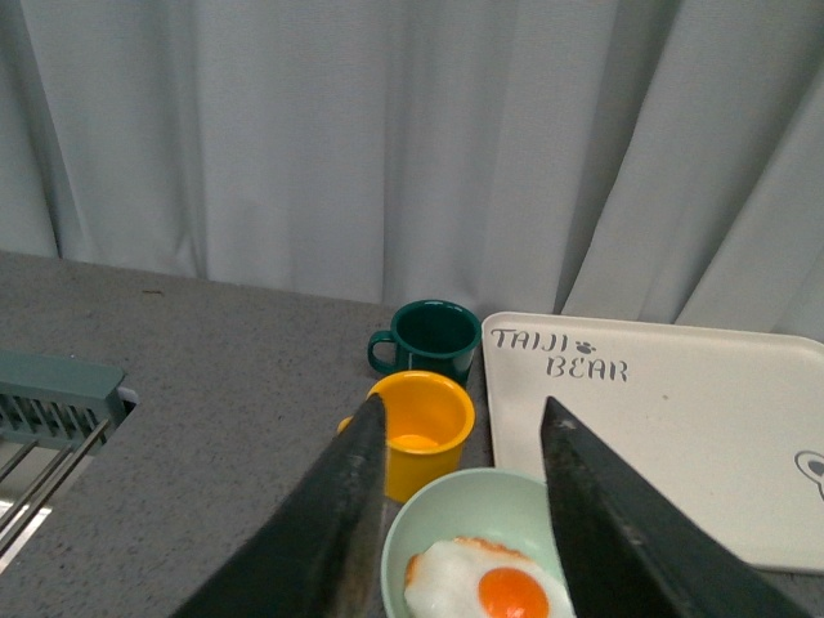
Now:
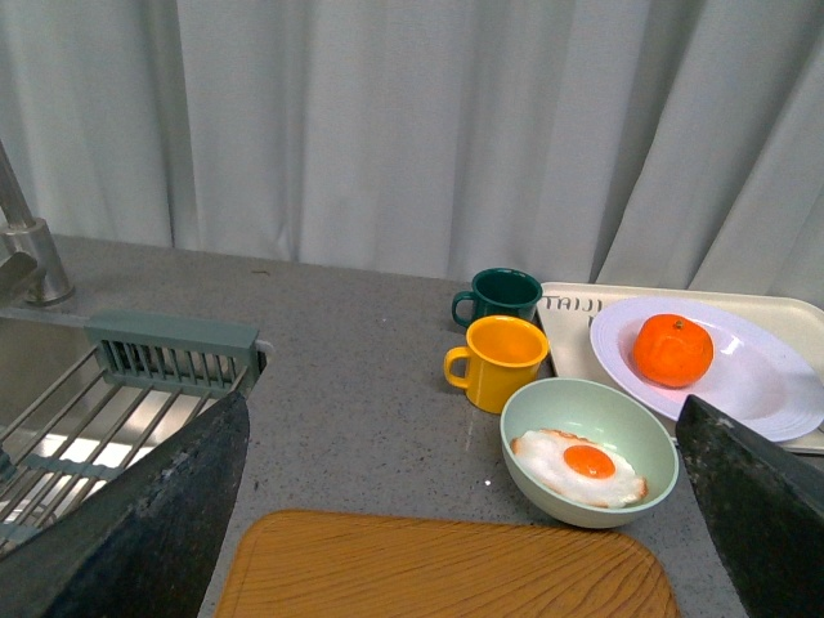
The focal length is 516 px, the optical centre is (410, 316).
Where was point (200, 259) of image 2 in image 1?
[86, 273]
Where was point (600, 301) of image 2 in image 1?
[566, 338]
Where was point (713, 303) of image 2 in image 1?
[705, 341]
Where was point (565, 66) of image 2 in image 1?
[516, 39]
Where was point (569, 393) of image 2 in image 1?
[494, 490]
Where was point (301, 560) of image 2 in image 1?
out of view
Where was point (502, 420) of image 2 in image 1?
[390, 537]
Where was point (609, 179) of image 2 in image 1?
[576, 187]
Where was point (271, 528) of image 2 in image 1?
out of view
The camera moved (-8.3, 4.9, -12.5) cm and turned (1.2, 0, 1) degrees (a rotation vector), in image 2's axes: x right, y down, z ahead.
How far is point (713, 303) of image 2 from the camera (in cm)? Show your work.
Same point in image 1: (705, 341)
Lens distortion: small
With the camera's turn undone = (705, 341) rotated by (-1.2, 0, -1) degrees = (706, 347)
Disparity in y = 347 − 303 = 44 px
Pixels from centre = 347 − 316 = 31 px
Depth = (focal length × move down − pixels from centre × move ahead) ÷ disparity = (516 × 4.9 − 31 × (-12.5)) ÷ 44 = (2528.4 − (-387.5)) ÷ 44 = 2915.9 ÷ 44 = 66.3 cm
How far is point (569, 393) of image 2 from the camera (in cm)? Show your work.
Same point in image 1: (494, 490)
Lens distortion: small
With the camera's turn undone = (494, 490) rotated by (-1.2, 0, -1) degrees = (498, 501)
Disparity in y = 501 − 393 = 108 px
Pixels from centre = 501 − 316 = 185 px
Depth = (focal length × move down − pixels from centre × move ahead) ÷ disparity = (516 × 4.9 − 185 × (-12.5)) ÷ 108 = (2528.4 − (-2312.5)) ÷ 108 = 4840.9 ÷ 108 = 44.8 cm
